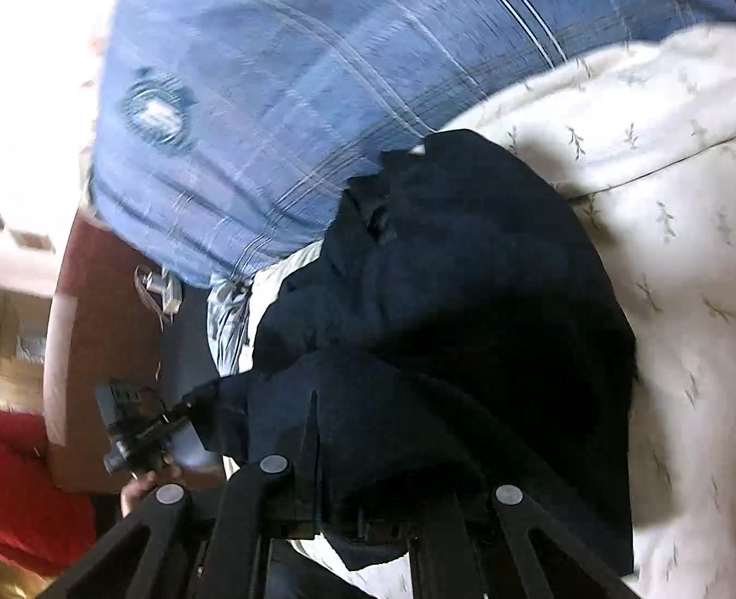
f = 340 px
camera to point [347, 104] distance pls
I need it in cm.
Answer: Approximately 30.1 centimetres.
Point [307, 73] — depth? I need it in cm.
Answer: 27.8 centimetres from the camera.
How far into the scene is point [208, 238], counting from the camera? I need it in cm.
Answer: Point [208, 238] sits about 58.3 centimetres away.
